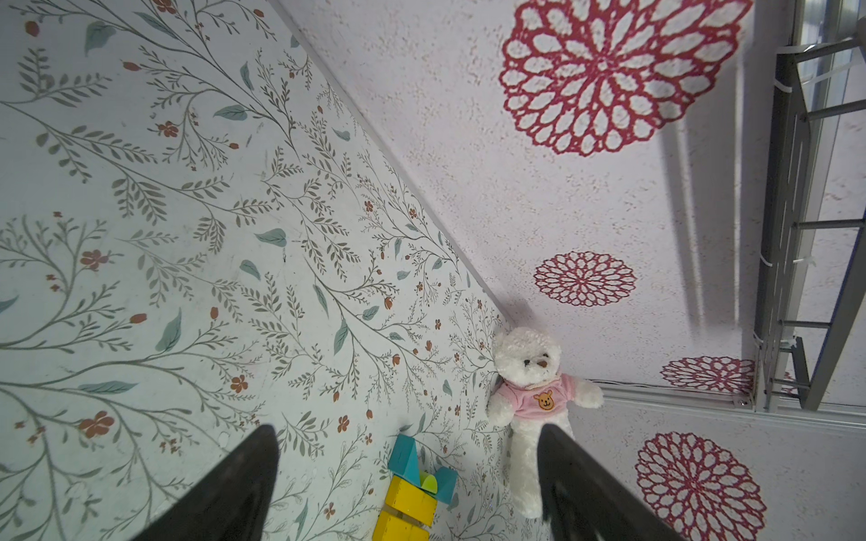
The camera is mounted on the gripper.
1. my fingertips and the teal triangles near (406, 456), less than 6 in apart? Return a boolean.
False
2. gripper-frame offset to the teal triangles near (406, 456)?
Left 0.3 in, down 11.3 in, forward 7.1 in
